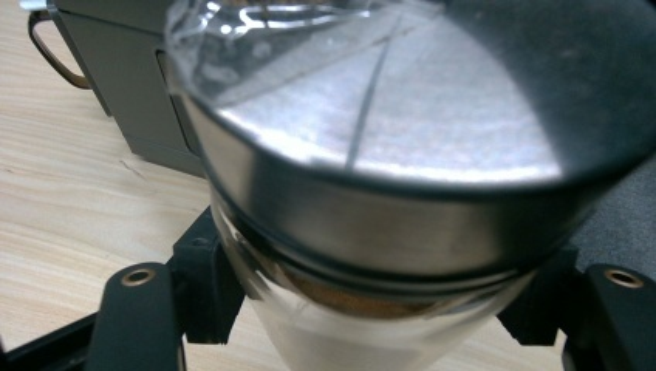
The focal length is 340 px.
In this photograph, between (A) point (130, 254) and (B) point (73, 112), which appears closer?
(A) point (130, 254)

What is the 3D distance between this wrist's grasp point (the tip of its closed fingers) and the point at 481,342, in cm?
14.3

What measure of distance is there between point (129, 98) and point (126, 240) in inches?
3.56

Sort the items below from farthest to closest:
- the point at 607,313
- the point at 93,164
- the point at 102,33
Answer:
the point at 93,164 → the point at 102,33 → the point at 607,313

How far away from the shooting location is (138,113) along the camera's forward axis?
0.217 meters

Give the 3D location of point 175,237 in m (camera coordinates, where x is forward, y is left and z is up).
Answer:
(0.220, 0.100, -0.034)

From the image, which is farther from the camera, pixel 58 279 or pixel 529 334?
pixel 58 279

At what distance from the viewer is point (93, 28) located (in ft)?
0.581

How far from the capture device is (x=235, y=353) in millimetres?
180

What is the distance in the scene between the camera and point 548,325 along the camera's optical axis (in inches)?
2.89

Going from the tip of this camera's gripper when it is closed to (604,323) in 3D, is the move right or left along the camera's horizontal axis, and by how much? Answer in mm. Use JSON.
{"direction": "right", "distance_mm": 37}

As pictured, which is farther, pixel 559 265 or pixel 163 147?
pixel 163 147

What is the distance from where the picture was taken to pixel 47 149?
26.1cm

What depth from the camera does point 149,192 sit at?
0.242m

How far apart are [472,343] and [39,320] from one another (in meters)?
0.240

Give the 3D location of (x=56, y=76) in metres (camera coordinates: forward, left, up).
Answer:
(0.321, 0.260, 0.105)

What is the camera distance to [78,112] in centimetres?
29.1

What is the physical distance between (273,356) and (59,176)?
204 millimetres

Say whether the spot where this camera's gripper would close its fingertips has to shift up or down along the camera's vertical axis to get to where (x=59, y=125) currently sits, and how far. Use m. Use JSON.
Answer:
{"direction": "up", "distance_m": 0.056}

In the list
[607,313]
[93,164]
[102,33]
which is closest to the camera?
[607,313]

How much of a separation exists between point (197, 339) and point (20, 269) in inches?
7.71

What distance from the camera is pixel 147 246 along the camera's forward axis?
21.3cm

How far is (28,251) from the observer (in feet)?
0.671

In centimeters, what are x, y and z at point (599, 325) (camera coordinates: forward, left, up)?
(5.6, -4.6, -2.4)

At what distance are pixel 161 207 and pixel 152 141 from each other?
4.7 cm

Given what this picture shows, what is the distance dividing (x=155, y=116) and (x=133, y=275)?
0.177 metres

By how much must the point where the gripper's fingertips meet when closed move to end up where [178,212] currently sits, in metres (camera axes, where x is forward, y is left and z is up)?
(0.121, 0.112, -0.012)
